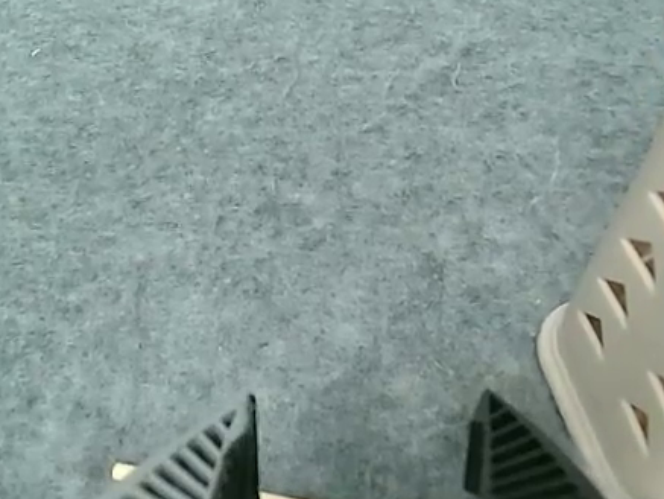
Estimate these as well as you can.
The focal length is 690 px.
viewer distance to the surface at (x=260, y=12): 0.247 metres
the surface at (x=406, y=168) depth (from camera): 0.221 metres
closer to camera (the surface at (x=32, y=355) vs the surface at (x=34, y=28)): the surface at (x=32, y=355)
distance camera to the surface at (x=6, y=189): 0.207 metres
3D dist the surface at (x=78, y=361) to the surface at (x=406, y=168): 0.114 metres
